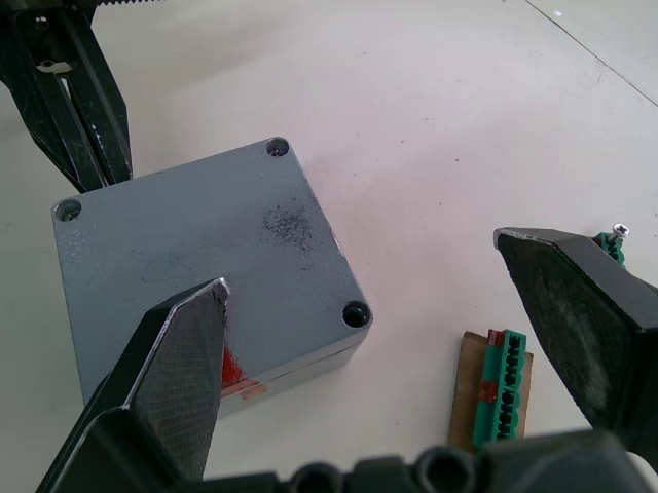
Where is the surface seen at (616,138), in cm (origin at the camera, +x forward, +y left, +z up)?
(22.4, -16.3, 6.0)

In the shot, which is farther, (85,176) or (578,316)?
(85,176)

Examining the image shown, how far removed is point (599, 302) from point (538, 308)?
0.022 m

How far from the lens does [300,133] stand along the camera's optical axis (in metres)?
0.197

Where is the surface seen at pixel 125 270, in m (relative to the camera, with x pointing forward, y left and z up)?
(0.109, 0.056, -0.007)

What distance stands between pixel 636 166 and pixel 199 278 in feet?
0.772

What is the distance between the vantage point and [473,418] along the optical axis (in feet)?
0.467

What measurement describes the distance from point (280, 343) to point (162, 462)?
0.148 ft

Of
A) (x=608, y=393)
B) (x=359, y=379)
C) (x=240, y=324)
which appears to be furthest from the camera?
(x=359, y=379)

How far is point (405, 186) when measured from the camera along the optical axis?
19.1 centimetres

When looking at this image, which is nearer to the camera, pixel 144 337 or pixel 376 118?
pixel 144 337

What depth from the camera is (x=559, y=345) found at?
79 millimetres

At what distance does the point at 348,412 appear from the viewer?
0.490 ft

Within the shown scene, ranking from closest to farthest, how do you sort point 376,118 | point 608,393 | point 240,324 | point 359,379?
1. point 608,393
2. point 240,324
3. point 359,379
4. point 376,118

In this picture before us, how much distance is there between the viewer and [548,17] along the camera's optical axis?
26.7 cm

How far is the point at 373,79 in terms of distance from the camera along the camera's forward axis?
0.729ft

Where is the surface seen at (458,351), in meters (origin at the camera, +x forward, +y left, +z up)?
(0.158, -0.051, -0.043)

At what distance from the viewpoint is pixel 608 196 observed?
0.203 metres

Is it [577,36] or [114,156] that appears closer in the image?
[114,156]

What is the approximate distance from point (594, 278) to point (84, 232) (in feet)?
0.403

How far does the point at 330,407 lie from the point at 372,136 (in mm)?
129

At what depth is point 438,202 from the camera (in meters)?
0.189

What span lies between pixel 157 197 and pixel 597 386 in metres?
0.117
